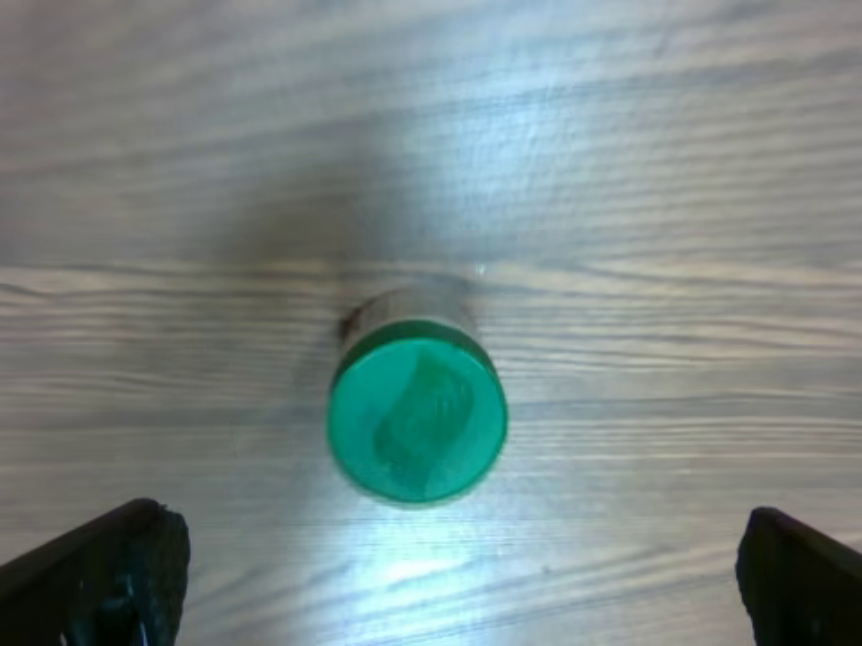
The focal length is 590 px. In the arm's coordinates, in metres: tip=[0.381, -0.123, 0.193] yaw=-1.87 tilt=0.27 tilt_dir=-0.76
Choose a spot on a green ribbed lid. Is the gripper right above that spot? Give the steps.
Green ribbed lid: at (417, 411)
Going straight down, the gripper lands at: (420, 353)
Error right in the picture ≈ -0.001 m
Error up in the picture ≈ -0.022 m
Picture right, in the arm's axes = (cos(yaw), sin(yaw)) = (cos(-1.87), sin(-1.87)) = (-0.295, -0.956)
Picture up, in the arm's axes = (-sin(yaw), cos(yaw)) = (0.956, -0.295)
Move = error right × picture right + error up × picture up = -0.001 × (-0.295, -0.956) + (-0.022) × (0.956, -0.295) = (-0.021, 0.007) m
Target = tip + move = (0.381, -0.123) + (-0.021, 0.007) = (0.360, -0.116) m
Distance to move = √((-0.021)² + 0.007²) = 0.022 m
Lined up (within 0.02 m)? 0.022 ≥ 0.02, so no
